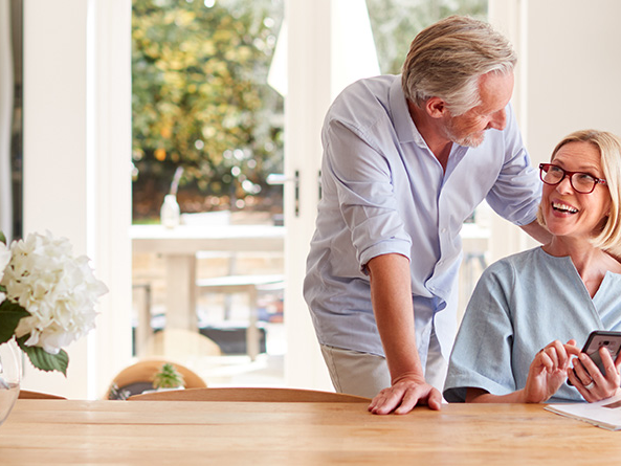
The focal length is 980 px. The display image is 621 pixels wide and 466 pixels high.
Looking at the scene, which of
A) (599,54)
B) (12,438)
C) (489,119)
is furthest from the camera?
(599,54)

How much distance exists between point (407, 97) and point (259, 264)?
232cm

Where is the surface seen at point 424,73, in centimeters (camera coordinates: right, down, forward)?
(21, -29, 176)

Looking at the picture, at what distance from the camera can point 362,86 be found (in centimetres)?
194

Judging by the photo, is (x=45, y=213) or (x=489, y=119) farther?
(x=45, y=213)

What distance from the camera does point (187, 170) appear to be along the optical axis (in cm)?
410

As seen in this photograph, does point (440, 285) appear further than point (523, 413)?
Yes

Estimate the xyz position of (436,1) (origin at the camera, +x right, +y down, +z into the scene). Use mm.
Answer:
(518, -954, 4006)

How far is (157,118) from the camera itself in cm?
407

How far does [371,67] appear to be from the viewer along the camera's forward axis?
396 centimetres

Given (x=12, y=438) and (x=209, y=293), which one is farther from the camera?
(x=209, y=293)

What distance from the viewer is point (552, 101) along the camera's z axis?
12.2 ft

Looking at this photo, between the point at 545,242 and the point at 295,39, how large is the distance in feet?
6.89

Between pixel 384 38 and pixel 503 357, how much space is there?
2395 millimetres

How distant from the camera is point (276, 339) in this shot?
4.14m

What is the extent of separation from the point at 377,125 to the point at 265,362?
7.94ft

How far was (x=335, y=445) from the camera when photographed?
1.31m

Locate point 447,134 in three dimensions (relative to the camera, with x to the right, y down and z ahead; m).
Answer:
(0.26, -0.19, 1.87)

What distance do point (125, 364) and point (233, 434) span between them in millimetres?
2817

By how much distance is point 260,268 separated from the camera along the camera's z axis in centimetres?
412

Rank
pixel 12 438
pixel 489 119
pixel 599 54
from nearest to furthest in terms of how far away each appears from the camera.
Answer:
pixel 12 438 < pixel 489 119 < pixel 599 54

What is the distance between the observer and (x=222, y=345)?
4.21m

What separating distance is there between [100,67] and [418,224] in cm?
230
